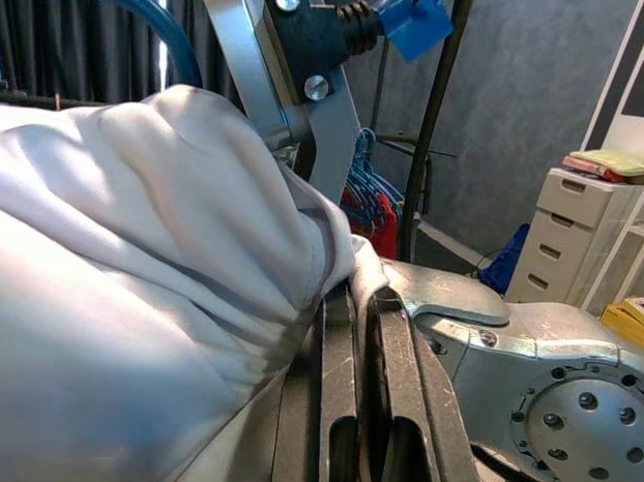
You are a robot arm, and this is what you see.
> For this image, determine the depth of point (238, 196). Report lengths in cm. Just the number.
8.7
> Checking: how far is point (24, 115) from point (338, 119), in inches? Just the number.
2.8
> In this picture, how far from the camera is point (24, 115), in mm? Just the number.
86
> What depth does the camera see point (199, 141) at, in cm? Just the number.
8.8
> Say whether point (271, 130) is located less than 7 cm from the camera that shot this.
No.
